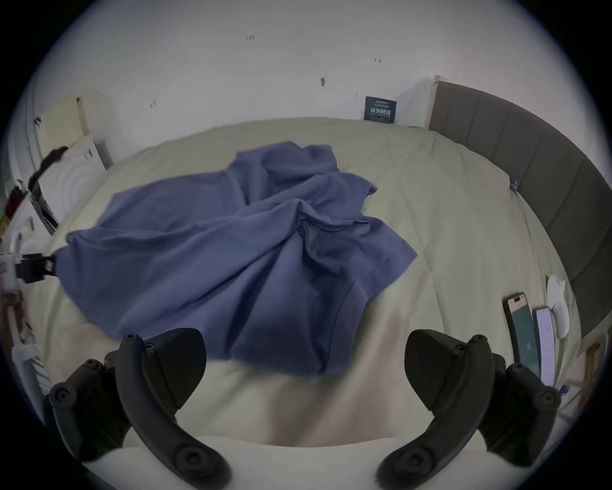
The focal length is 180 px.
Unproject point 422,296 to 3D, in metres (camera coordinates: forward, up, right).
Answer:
(0.146, -0.049, 0.111)

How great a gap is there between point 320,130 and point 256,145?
0.222 metres

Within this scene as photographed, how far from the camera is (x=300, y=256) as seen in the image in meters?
0.214

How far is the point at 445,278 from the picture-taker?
15.6 cm

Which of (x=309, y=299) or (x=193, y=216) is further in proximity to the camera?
(x=193, y=216)

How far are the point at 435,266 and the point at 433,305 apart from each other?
4.8cm

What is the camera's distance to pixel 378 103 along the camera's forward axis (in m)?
0.709

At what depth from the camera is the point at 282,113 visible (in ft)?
2.517

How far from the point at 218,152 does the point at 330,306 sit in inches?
17.88

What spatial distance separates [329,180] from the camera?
11.30 inches

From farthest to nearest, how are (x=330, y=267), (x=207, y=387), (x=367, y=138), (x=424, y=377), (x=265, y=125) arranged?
(x=265, y=125) > (x=367, y=138) > (x=330, y=267) > (x=207, y=387) > (x=424, y=377)

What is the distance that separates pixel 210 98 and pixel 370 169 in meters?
0.957

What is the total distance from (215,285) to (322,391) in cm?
15.5

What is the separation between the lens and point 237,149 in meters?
0.401

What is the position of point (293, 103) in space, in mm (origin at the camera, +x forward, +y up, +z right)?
(732, 713, -63)

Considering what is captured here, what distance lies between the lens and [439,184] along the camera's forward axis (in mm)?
271

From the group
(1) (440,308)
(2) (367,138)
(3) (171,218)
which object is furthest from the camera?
(2) (367,138)

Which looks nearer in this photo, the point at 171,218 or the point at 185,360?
the point at 185,360

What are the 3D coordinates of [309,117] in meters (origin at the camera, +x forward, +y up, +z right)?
(0.699, 0.586, 0.013)

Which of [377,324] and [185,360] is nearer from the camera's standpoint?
[185,360]

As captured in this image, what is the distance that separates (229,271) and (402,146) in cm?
50.5

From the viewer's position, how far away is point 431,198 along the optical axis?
24.3 centimetres

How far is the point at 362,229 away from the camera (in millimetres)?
235
